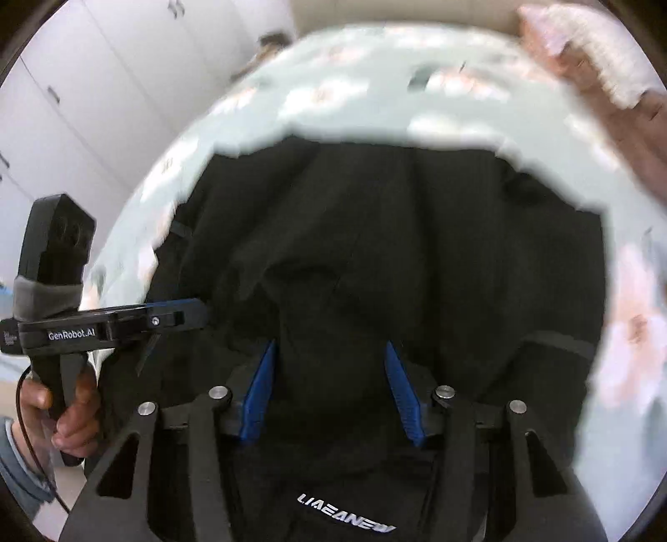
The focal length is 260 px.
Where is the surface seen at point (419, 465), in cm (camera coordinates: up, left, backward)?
(-10.6, -4.9, -11.0)

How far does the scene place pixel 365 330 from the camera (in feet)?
0.477

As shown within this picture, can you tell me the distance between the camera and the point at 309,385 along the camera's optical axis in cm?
13.7

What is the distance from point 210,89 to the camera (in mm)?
1179

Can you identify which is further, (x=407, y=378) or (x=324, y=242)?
(x=324, y=242)

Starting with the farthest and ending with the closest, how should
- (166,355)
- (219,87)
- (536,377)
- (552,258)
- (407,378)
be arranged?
(219,87) > (166,355) > (552,258) > (536,377) > (407,378)

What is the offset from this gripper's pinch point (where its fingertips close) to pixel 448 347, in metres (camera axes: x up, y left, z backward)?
(-0.004, -0.065, -0.004)

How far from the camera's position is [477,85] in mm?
319

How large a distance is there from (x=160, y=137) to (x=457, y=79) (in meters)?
1.446

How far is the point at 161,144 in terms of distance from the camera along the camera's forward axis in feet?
3.467

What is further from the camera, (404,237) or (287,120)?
(287,120)

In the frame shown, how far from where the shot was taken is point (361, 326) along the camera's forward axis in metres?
0.147

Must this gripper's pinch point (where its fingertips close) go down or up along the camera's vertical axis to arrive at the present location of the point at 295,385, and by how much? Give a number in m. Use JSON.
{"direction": "down", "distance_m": 0.026}

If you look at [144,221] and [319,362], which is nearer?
[319,362]

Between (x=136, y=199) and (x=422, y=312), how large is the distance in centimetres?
52.6

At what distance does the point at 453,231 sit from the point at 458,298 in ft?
0.148

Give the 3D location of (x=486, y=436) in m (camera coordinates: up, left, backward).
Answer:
(-0.053, -0.051, -0.062)

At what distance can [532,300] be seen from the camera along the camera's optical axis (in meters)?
0.128

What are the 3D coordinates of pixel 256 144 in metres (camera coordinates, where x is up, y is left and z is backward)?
(0.199, 0.114, -0.333)

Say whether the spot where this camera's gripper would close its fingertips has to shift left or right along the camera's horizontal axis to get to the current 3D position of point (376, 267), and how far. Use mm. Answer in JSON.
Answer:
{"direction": "right", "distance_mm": 25}

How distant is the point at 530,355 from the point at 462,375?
0.164ft

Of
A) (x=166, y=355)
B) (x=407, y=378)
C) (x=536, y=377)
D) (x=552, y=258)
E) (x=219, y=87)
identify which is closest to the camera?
(x=407, y=378)

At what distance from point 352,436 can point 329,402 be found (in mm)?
25

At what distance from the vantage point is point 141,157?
96.9 centimetres

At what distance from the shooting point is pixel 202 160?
35.9cm

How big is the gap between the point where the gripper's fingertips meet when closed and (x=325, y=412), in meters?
0.040

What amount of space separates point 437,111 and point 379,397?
0.361 metres
